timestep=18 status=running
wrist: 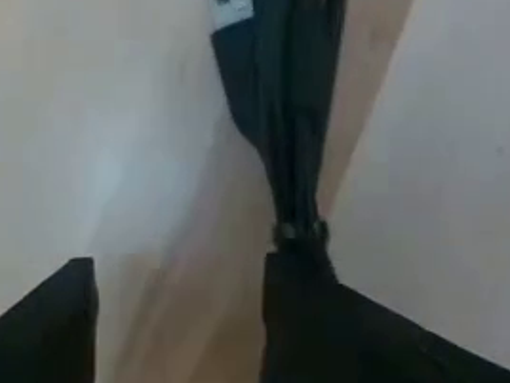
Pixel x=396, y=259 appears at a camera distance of 123 millimeters.
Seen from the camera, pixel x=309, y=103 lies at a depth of 111 millimeters.
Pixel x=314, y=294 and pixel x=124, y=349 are 47 millimeters apart.
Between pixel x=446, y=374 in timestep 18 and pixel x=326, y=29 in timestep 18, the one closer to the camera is pixel x=446, y=374 in timestep 18.
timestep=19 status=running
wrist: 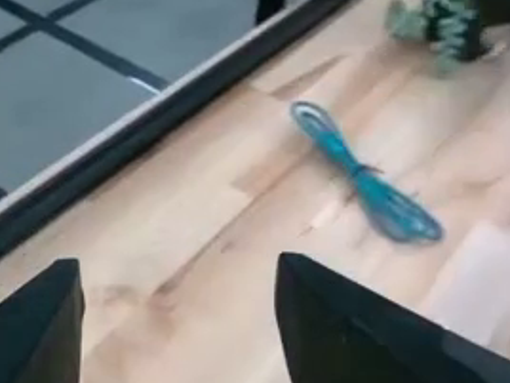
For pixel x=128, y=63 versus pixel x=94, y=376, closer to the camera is pixel x=94, y=376.
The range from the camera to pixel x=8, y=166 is 1569 millimeters.
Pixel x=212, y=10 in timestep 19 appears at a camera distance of 2225 millimeters.
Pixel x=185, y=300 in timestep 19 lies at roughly 394 millimeters from the camera.
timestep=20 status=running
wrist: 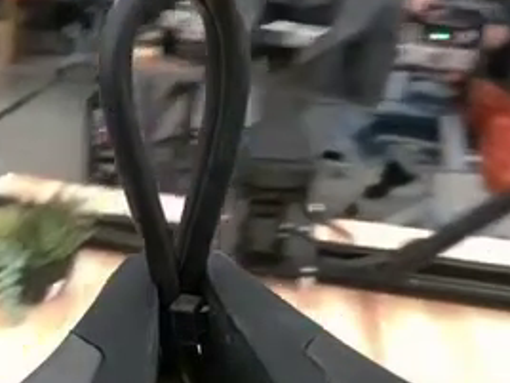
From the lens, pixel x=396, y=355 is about 626 millimeters away.
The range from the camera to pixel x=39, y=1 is 3695 millimeters.
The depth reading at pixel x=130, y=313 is 79 millimeters.
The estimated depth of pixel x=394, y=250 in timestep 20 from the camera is 747 millimeters.
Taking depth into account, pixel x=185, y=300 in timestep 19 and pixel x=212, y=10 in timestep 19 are 1971 millimeters apart.
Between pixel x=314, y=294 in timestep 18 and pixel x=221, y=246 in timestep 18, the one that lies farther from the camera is pixel x=221, y=246 in timestep 18.
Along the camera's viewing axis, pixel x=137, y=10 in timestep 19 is 2187 millimeters out.
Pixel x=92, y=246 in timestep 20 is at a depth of 730 millimeters.
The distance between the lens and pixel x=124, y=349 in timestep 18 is 120 millimeters.
